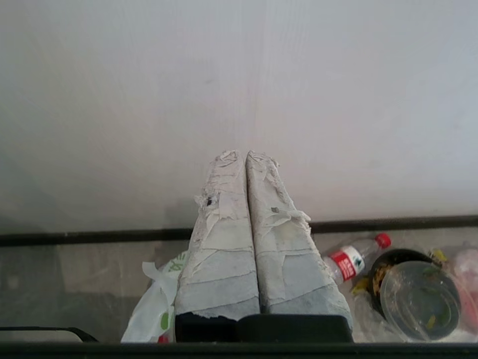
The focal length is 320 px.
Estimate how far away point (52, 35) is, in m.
0.34
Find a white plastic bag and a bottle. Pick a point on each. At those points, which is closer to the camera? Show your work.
White plastic bag: at (151, 322), depth ≈ 44.9 cm
Bottle: at (346, 261), depth ≈ 66.8 cm
Depths: 44.9 < 66.8
Closer: white plastic bag
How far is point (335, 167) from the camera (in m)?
0.56
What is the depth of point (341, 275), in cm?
66.6
